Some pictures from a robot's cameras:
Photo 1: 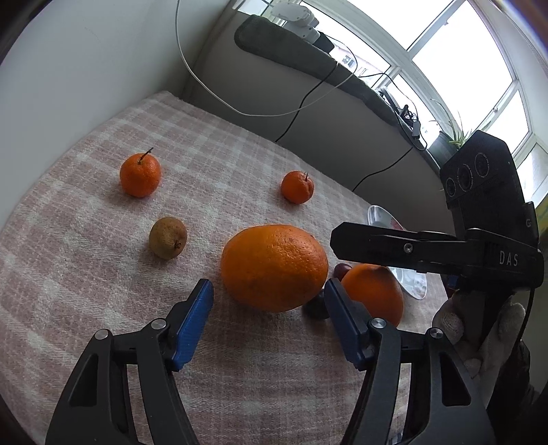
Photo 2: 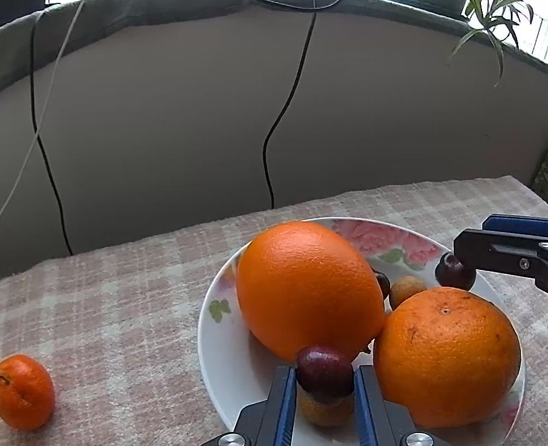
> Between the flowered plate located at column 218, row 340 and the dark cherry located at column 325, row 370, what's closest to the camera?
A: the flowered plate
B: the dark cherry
B: the dark cherry
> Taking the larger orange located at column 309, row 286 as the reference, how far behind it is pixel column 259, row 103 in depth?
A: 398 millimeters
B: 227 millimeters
B: 227 millimeters
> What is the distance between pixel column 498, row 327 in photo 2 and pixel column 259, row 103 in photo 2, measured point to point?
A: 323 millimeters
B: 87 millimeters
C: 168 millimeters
A: 323 millimeters
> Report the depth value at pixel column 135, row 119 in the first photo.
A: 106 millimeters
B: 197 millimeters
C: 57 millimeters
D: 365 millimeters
B: 197 millimeters
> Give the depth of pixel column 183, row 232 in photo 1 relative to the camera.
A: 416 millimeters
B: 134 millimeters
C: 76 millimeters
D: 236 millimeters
B: 134 millimeters
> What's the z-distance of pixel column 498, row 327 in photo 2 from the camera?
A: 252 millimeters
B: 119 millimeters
B: 119 millimeters
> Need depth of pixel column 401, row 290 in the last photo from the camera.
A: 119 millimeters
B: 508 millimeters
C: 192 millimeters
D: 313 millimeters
C: 192 millimeters
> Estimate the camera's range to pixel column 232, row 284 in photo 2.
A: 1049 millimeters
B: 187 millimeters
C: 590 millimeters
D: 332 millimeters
B: 187 millimeters
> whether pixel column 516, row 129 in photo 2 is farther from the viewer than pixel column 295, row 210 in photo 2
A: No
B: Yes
B: Yes
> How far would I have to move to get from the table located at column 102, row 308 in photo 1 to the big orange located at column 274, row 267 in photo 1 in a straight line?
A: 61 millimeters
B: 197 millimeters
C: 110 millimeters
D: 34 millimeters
C: 110 millimeters
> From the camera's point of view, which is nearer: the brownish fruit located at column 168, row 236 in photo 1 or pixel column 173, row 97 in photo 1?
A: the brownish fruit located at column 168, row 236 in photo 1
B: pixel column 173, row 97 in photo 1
A: the brownish fruit located at column 168, row 236 in photo 1
